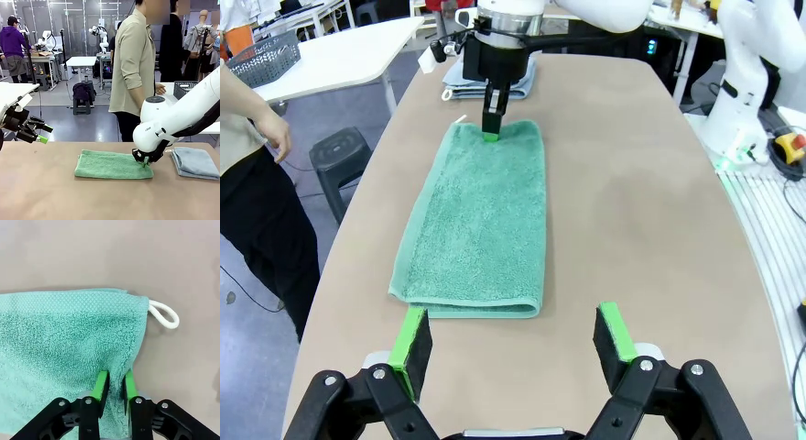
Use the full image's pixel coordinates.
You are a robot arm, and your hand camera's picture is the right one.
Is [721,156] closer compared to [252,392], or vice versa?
[721,156]

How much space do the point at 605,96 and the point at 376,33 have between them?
95.2 cm

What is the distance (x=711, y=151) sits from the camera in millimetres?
726

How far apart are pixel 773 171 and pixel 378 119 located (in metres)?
2.369

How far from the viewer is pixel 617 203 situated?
0.454 metres

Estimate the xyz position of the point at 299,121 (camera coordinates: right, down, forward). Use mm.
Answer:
(-1808, -891, 2327)

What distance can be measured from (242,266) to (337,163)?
0.968m

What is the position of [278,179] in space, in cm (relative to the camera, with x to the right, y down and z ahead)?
(-59.1, -11.9, 69.1)

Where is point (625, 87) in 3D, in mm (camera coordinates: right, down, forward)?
(252, -310, 670)

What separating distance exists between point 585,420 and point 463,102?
0.586 m

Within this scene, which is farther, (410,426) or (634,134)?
(634,134)

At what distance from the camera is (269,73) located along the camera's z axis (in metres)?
0.900

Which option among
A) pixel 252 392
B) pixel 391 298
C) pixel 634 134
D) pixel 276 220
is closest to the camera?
pixel 391 298

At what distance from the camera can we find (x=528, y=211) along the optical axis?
443mm

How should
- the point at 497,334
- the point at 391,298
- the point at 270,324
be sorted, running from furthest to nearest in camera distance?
1. the point at 270,324
2. the point at 391,298
3. the point at 497,334

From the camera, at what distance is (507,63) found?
40.7 cm

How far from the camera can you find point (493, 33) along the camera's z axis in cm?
37.1

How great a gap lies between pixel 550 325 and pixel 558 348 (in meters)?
0.027

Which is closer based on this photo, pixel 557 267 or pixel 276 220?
pixel 557 267

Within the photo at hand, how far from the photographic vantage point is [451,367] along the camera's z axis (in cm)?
32.1

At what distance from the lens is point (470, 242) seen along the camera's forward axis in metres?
0.414

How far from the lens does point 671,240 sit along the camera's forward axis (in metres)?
0.411

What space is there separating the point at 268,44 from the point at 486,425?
1456 millimetres
